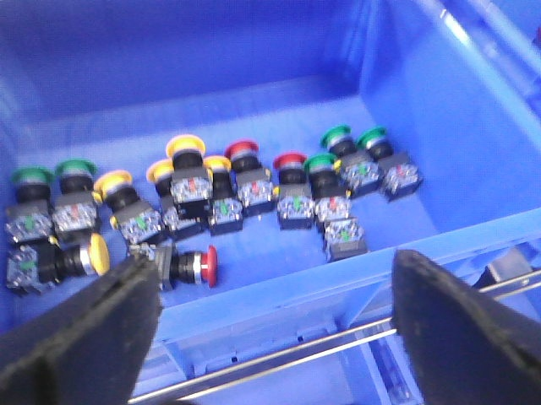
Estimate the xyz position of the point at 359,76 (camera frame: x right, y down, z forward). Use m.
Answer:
(0.109, -0.134, 0.515)

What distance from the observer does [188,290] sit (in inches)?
14.75

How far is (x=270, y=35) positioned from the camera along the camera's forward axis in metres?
0.461

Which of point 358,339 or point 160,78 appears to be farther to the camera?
point 160,78

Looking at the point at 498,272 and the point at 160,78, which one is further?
the point at 160,78

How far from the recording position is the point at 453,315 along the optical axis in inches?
3.27

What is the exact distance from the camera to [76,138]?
1.501 feet

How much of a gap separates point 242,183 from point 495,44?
26.1 cm

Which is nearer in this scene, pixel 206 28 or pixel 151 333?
pixel 151 333

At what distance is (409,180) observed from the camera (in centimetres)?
42.5

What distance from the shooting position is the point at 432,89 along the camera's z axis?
386 millimetres

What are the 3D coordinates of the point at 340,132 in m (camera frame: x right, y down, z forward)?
(0.075, -0.058, 0.454)

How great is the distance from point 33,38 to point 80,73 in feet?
0.180

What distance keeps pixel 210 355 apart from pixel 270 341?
5.2cm

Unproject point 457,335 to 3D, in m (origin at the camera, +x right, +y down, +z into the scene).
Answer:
(0.036, 0.029, 0.081)

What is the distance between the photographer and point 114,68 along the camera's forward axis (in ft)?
1.424

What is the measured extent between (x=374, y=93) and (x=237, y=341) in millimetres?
323

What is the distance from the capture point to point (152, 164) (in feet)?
1.475

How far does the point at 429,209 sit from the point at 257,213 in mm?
177

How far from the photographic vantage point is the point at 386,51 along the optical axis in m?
0.445

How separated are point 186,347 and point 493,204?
26.3 centimetres

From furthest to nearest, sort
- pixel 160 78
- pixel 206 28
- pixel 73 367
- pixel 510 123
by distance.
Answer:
1. pixel 160 78
2. pixel 206 28
3. pixel 510 123
4. pixel 73 367

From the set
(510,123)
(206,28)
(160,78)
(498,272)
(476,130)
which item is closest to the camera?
(510,123)
